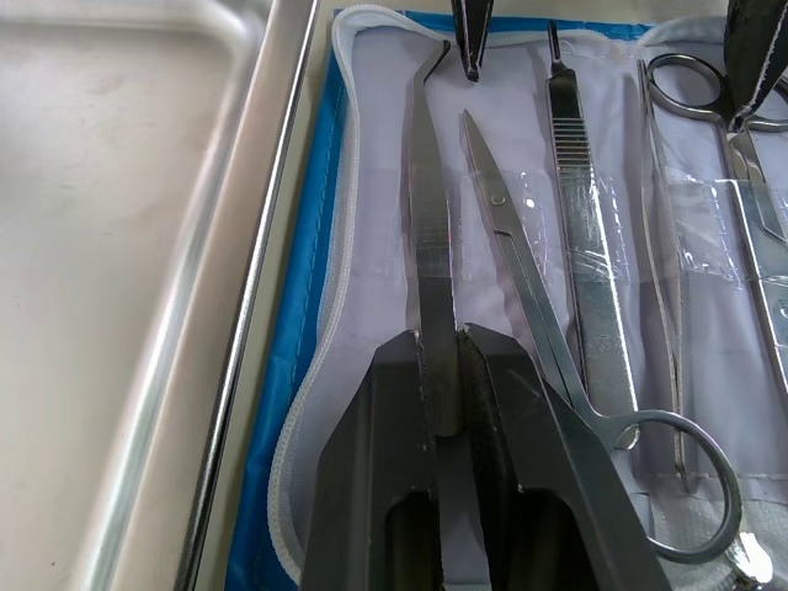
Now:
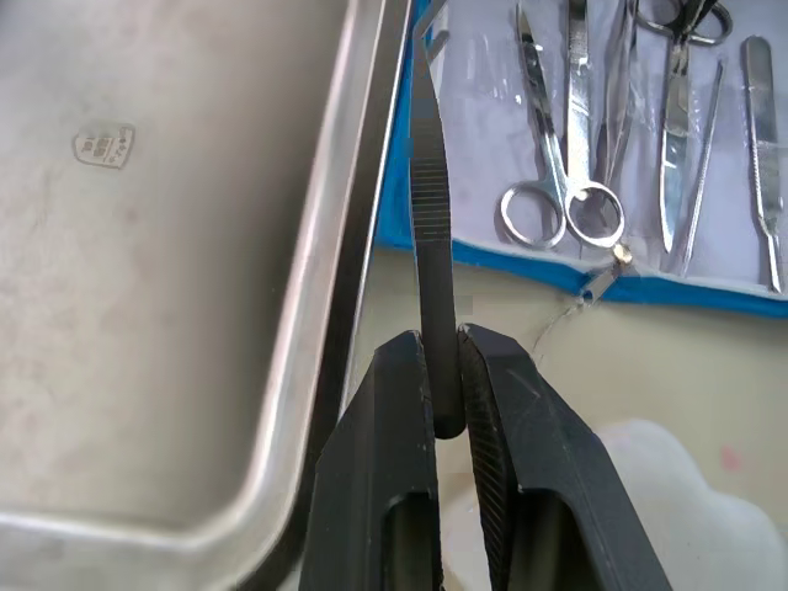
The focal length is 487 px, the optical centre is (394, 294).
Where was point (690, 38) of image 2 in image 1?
[749, 124]
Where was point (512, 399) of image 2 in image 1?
on the gripper
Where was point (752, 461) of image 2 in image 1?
out of view
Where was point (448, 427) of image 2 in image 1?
on the gripper
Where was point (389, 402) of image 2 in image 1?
on the gripper
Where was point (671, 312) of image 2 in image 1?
out of view
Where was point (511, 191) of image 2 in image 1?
hidden
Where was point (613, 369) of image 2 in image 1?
out of view
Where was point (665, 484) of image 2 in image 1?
out of view
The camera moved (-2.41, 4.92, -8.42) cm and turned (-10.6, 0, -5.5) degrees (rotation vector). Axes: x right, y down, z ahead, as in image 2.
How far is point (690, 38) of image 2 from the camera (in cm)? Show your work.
Match in image 1: (749, 124)
Lens distortion: small
Without the rotation = (749, 124) rotated by (10.6, 0, 5.5) degrees = (798, 54)
Parallax in x = 798 - 690 = 108 px
Pixels from centre = 798 - 394 = 404 px
Depth = (focal length * move right - pixels from centre * move ahead) / parallax = (487 * (-2.41) - 404 * (-8.42)) / 108 = (-1173.67 - (-3401.68)) / 108 = 2228.01 / 108 = 20.6 cm
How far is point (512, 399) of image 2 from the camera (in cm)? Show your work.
Match in image 1: it moves with the camera, so can't triangulate
Depth ≈ 7.2 cm
